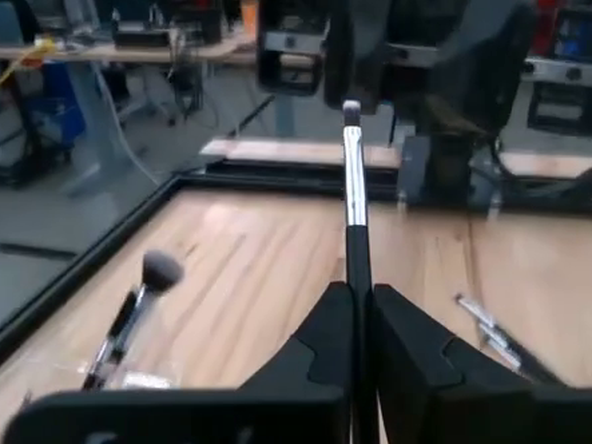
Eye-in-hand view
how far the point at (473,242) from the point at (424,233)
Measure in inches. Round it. 2 in
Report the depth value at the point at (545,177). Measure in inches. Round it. 20 in
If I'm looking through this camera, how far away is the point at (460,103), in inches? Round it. 8 in
